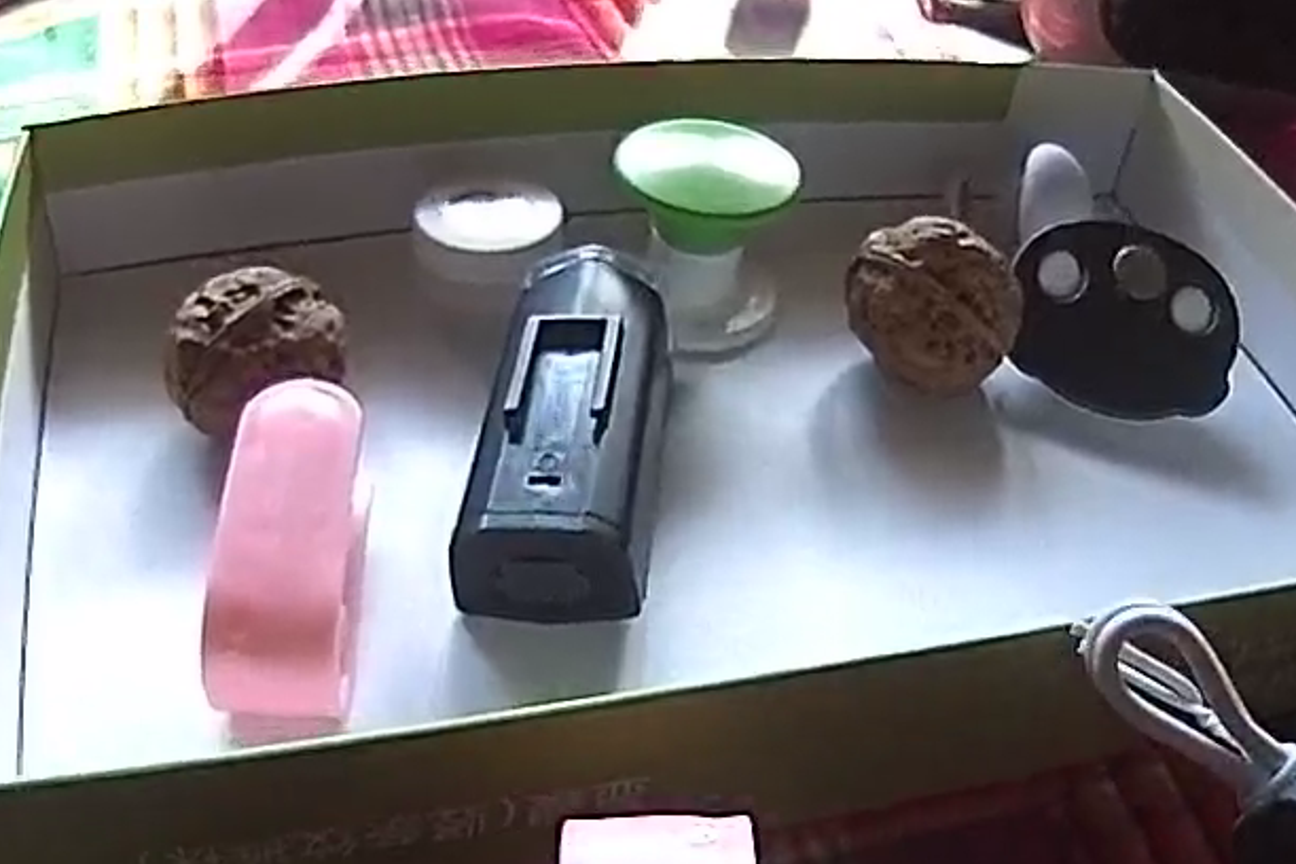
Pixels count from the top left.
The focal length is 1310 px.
Someone facing the camera is told to glance toward the walnut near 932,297. With 12 o'clock straight ahead, should they glance nearer 3 o'clock or 9 o'clock?
9 o'clock
Turning the photo upside down by spinning it 180 degrees, on which side would the box near 873,566 appear, left or right?
left
